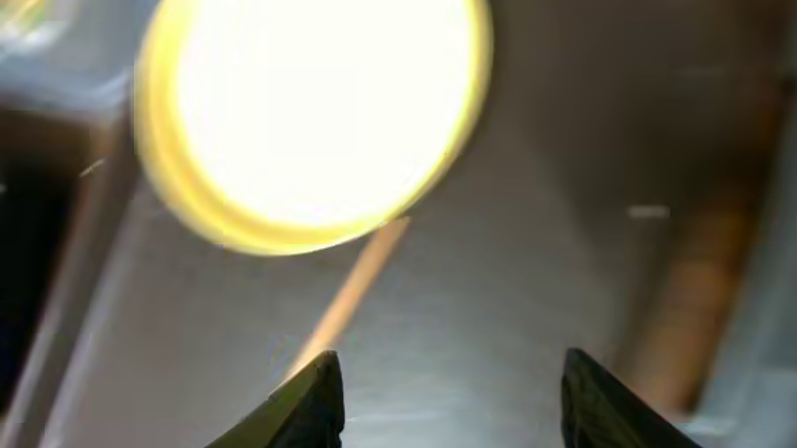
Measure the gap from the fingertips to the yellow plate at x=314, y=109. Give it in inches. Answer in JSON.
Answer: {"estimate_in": 7.4}
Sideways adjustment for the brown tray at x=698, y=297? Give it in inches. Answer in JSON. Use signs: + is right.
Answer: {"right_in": 4.4}
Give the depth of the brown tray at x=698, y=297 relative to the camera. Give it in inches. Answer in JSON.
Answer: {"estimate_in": 7.7}
